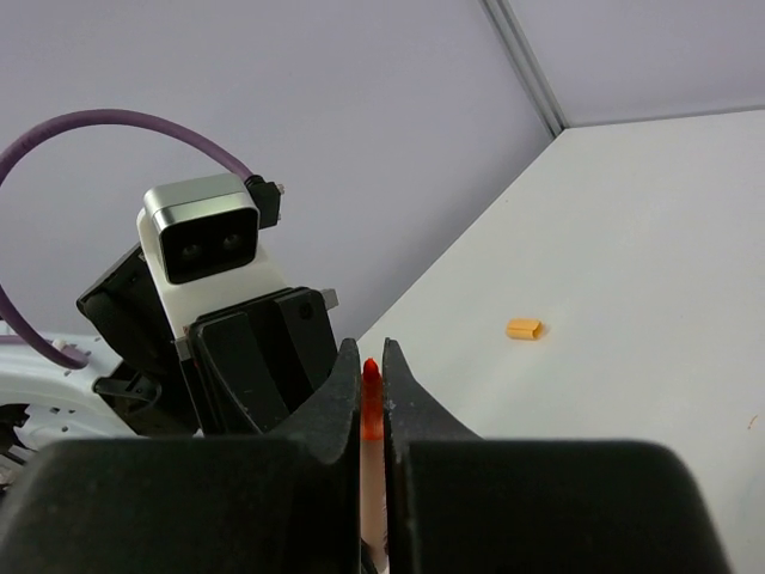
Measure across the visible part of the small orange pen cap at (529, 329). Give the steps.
Real size ≈ 4.3 cm
Opposite edges: (506, 329), (544, 329)
Size in pixels = 544 - 506 = 38 px
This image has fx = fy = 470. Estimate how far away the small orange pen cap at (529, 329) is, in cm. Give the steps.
Distance from the camera = focal length * real size / size in pixels = 470 * 4.3 / 38 = 53.2 cm
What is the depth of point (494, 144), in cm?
87.7
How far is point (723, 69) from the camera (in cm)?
60.6
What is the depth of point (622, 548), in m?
0.030
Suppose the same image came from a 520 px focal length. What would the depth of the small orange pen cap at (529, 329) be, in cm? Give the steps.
Distance from the camera = focal length * real size / size in pixels = 520 * 4.3 / 38 = 58.8 cm
